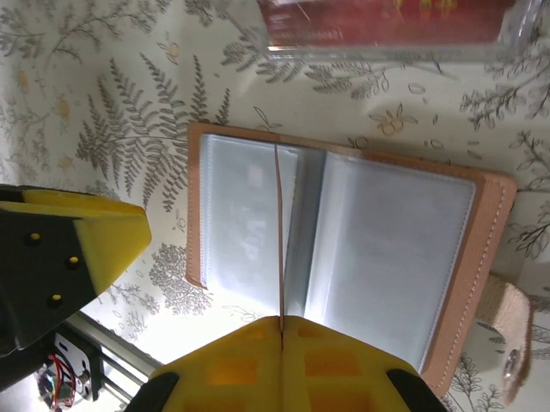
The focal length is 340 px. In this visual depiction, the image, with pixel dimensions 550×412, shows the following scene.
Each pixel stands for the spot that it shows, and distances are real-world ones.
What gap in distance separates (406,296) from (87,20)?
25.5cm

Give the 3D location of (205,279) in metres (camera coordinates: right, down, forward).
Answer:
(-0.044, 0.046, 0.208)

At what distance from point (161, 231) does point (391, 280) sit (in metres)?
0.159

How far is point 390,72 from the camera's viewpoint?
0.137 m

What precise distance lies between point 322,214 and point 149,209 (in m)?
0.137

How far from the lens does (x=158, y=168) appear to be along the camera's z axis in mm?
220

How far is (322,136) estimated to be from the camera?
6.24 inches

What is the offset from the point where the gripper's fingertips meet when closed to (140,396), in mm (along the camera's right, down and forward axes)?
(-25, -3, -37)

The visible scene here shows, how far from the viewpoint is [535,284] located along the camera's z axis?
0.130 m

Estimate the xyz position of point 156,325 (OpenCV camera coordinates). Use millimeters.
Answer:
(-97, 97, 268)

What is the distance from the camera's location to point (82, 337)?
13.37 inches

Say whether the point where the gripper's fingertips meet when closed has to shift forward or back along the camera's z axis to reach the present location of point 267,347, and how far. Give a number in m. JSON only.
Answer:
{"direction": "back", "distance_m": 0.021}

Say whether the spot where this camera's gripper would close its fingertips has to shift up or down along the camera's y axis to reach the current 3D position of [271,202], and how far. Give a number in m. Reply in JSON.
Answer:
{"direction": "up", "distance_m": 0.037}

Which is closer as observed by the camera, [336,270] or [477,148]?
[477,148]

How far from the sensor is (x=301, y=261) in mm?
169

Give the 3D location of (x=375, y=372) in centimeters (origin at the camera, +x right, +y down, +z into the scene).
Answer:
(1.8, 3.1, 6.2)

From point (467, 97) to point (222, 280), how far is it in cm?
15.2

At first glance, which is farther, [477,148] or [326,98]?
[326,98]

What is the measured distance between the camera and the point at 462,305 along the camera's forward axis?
138 mm

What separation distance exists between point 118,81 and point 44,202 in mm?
93

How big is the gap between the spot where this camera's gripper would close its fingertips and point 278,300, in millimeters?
88

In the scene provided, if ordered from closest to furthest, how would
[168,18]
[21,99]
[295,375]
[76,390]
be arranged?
[295,375], [168,18], [21,99], [76,390]

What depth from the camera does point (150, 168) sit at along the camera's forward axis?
22.4 centimetres

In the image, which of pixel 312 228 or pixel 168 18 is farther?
pixel 168 18

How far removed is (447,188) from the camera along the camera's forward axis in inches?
5.08

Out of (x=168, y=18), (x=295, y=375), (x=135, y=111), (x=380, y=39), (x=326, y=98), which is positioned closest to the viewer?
(x=295, y=375)

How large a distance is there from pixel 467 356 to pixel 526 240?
6.0cm
